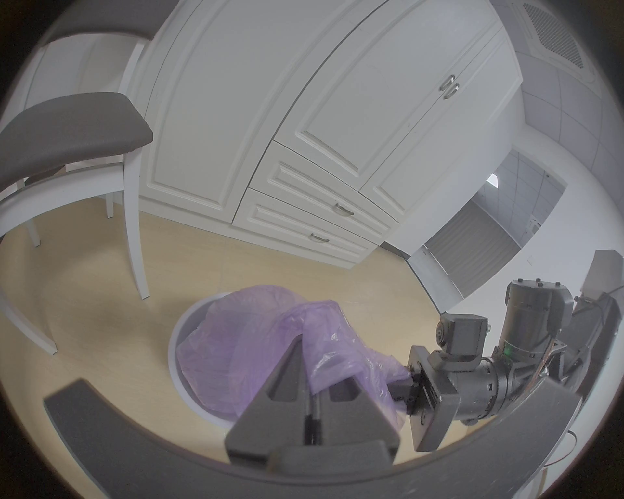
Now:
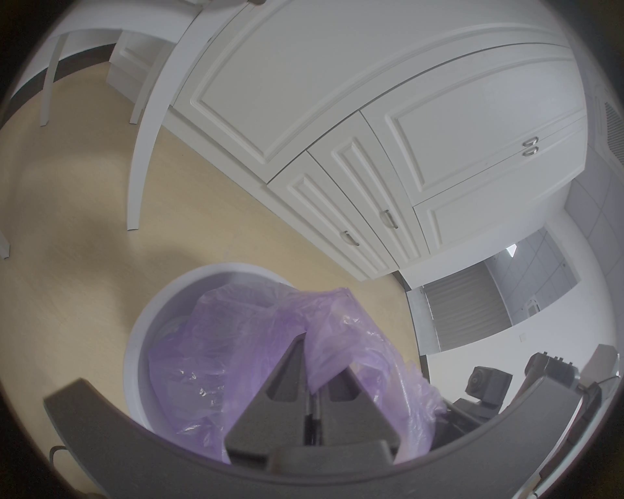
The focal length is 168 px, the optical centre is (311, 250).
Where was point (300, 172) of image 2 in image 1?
[252, 204]
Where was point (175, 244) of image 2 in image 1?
[179, 296]
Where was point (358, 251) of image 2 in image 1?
[331, 245]
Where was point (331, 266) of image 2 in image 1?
[315, 266]
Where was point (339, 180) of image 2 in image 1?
[284, 198]
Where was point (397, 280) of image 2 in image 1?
[391, 251]
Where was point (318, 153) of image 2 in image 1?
[258, 185]
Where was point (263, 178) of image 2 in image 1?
[227, 220]
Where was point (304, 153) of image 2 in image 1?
[247, 190]
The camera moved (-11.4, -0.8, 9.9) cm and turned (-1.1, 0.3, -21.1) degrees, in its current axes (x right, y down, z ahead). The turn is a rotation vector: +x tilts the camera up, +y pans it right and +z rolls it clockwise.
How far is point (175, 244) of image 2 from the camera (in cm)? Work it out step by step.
Match in image 1: (179, 296)
Lens distortion: too large to triangulate
Depth ≈ 31.8 cm
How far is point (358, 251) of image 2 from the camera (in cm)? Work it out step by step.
Match in image 1: (331, 245)
Lens distortion: small
With the camera's turn undone = (331, 245) rotated by (1.1, -0.3, 21.1) degrees = (331, 249)
Shift in x = 331 - 358 = -27 px
Pixels from centre = 331 - 311 = 20 px
Depth = (focal length × move right - pixels from centre × move ahead) / shift = (168 × (-11.4) - 20 × 9.9) / (-27) = (-1915.2 - 198) / (-27) = -2113.2 / (-27) = 78.3 cm
